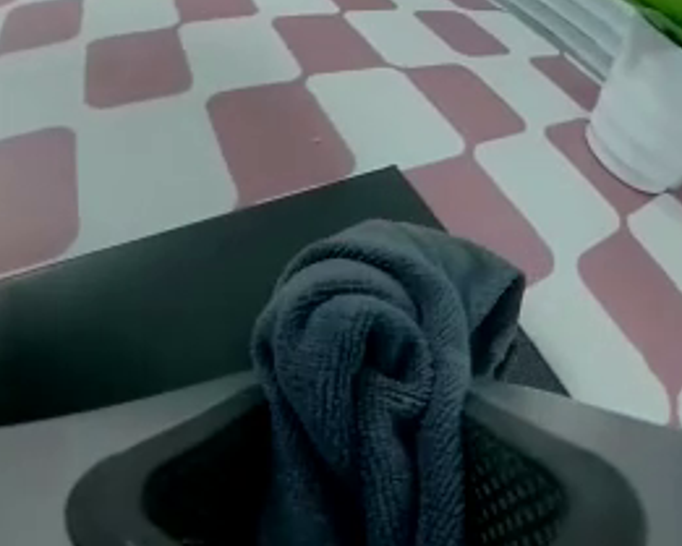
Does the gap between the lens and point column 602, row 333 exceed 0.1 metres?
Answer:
yep
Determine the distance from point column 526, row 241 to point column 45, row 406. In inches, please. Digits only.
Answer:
8.3
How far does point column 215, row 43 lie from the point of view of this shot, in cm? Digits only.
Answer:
23.2
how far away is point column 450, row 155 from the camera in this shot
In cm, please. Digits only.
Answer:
21.3
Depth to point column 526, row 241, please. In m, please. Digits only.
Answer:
0.191
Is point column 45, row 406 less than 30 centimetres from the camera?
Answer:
yep
